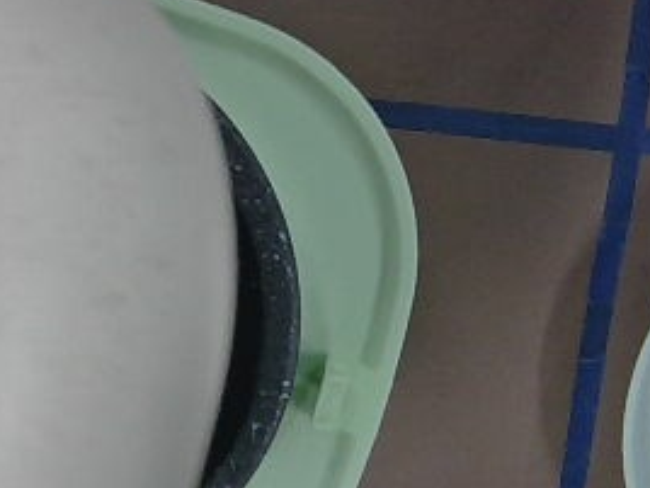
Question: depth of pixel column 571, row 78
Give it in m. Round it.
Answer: ~0.42 m

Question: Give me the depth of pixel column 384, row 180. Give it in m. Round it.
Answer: ~0.26 m

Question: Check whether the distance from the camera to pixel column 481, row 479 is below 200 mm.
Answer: no

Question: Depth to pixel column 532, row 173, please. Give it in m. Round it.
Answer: ~0.43 m

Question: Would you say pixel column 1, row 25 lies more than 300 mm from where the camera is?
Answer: no

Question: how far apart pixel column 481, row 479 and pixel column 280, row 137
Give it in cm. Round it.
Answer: ~23 cm

